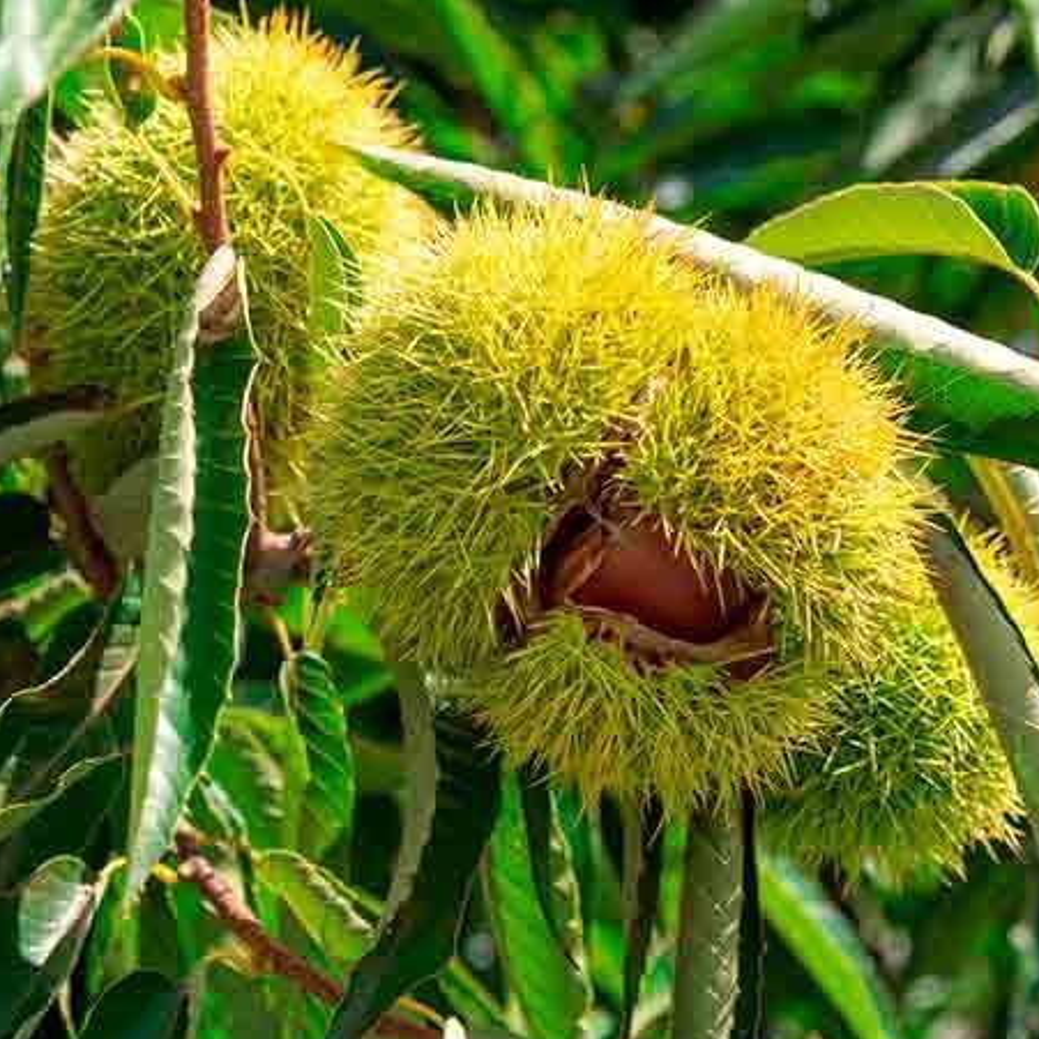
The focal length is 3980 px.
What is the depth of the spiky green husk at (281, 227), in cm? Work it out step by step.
Edge pixels: (275, 13), (275, 500)
Physical size ~ 6.9 cm
Size in pixels = 500 - 13 = 487 px
Depth = focal length * physical size / size in pixels = 3980 * 6.9 / 487 = 56.4 cm
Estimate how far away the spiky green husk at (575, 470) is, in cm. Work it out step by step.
Edge pixels: (340, 354), (878, 654)
Physical size ~ 7.8 cm
Size in pixels = sqrt((878 - 340)**2 + (654 - 354)**2) = 616 px
Depth = focal length * physical size / size in pixels = 3980 * 7.8 / 616 = 50.4 cm
